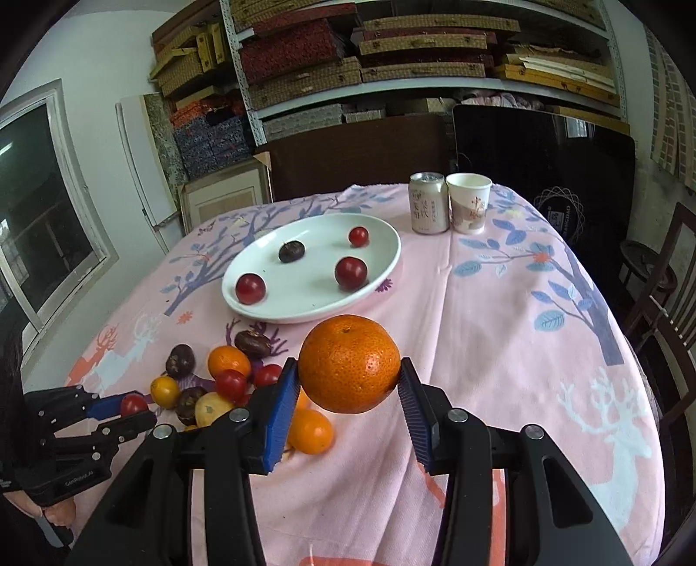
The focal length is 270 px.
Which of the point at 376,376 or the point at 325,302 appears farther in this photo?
the point at 325,302

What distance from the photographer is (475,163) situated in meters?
0.878

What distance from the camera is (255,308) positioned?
331 millimetres

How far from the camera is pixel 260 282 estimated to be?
12.99 inches

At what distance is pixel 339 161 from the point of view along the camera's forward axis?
1.089 meters

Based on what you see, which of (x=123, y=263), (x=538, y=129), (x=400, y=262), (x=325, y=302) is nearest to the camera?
(x=325, y=302)

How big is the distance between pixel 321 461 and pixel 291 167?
123.9 cm

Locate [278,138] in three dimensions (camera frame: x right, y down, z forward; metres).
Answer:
(-0.349, -0.776, 1.115)

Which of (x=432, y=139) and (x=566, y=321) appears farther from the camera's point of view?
(x=432, y=139)

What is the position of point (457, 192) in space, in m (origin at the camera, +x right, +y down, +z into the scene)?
(0.156, -0.151, 0.344)

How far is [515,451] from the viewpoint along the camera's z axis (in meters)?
0.057

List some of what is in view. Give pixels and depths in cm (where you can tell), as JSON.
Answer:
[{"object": "shelves", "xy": [391, 85], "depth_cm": 84.7}, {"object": "white plate", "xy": [383, 261]}]

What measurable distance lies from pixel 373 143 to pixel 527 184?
0.674 m

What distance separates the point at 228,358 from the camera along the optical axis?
0.232 m

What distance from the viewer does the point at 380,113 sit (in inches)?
38.66

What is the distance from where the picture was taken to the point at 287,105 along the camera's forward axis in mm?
973

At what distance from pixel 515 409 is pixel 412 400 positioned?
5.90 inches

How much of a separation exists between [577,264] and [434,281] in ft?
0.698
